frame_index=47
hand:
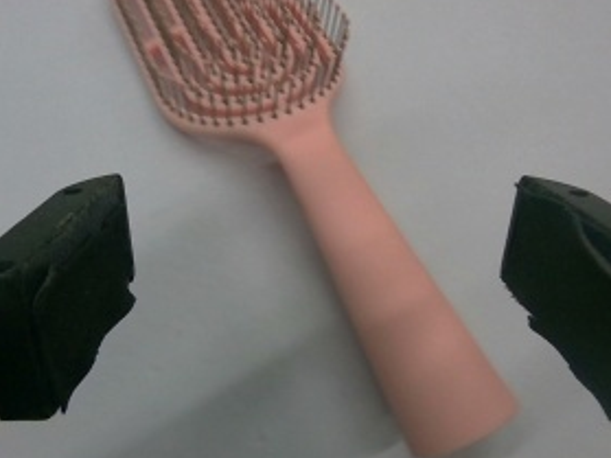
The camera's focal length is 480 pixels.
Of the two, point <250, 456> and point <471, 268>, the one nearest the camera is point <250, 456>.
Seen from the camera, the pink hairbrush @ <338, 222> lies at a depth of 15 cm.
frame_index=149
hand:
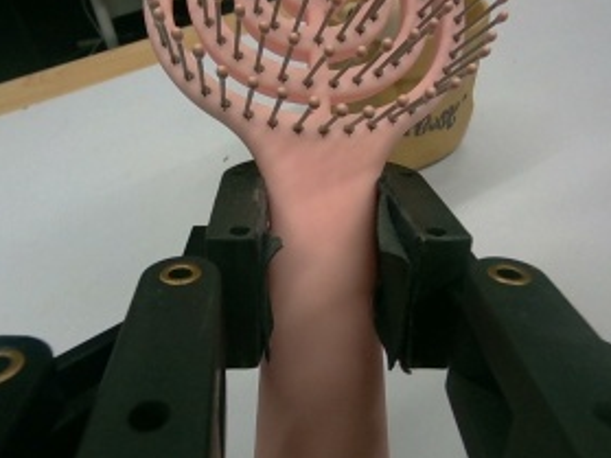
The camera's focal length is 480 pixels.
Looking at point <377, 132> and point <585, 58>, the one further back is point <585, 58>.
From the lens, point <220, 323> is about 7 cm away.
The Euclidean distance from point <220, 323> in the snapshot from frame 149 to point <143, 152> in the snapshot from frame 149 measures 25 cm.
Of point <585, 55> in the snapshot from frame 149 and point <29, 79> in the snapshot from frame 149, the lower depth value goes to point <585, 55> in the snapshot from frame 149.
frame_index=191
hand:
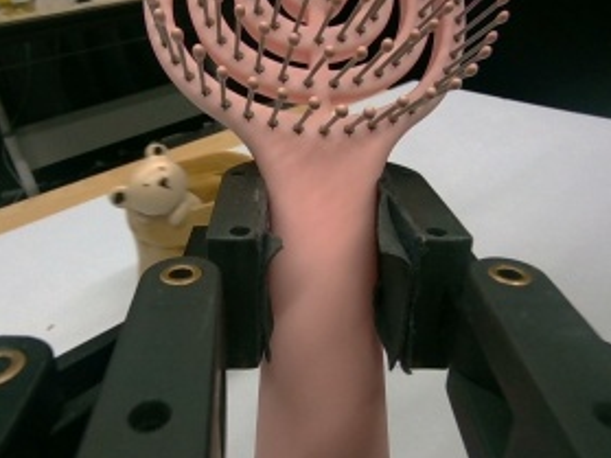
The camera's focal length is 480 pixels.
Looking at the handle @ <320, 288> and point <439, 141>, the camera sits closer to the handle @ <320, 288>.
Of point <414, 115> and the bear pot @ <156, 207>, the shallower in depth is point <414, 115>.
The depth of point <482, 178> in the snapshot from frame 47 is 18 cm.
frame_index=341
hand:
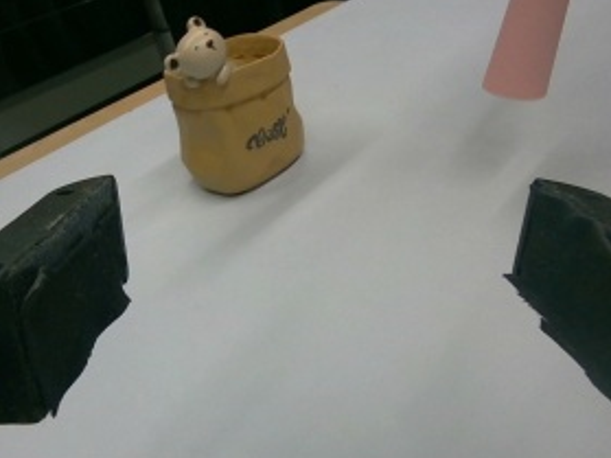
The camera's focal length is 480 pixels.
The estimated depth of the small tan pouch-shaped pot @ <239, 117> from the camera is 28 cm.
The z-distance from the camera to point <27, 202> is 35 cm.
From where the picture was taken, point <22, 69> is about 157 cm away.
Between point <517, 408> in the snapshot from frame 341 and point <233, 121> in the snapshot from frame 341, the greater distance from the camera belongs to point <233, 121> in the snapshot from frame 341.
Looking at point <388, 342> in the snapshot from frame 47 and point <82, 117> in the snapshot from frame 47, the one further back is point <82, 117> in the snapshot from frame 47.
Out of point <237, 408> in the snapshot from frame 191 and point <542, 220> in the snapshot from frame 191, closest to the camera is point <237, 408> in the snapshot from frame 191.
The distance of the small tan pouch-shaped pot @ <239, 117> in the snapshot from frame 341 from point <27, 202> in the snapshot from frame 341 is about 19 cm.
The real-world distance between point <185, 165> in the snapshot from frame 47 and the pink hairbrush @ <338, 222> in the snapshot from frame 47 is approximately 6 cm.
